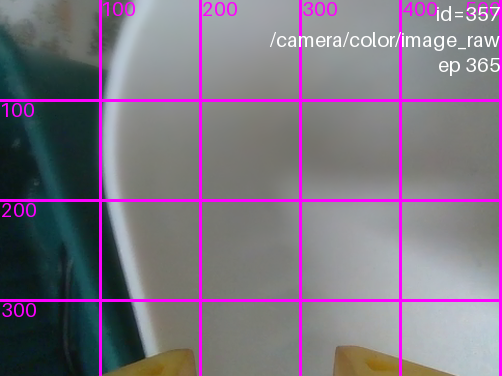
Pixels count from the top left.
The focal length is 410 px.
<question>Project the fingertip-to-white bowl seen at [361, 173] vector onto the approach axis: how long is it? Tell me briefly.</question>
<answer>Something like 51 millimetres.</answer>
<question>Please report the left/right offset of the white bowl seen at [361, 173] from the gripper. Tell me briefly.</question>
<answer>About 31 millimetres right, I think.</answer>
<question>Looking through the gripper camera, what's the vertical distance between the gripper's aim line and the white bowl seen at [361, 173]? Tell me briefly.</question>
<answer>Around 29 millimetres up, I think.</answer>
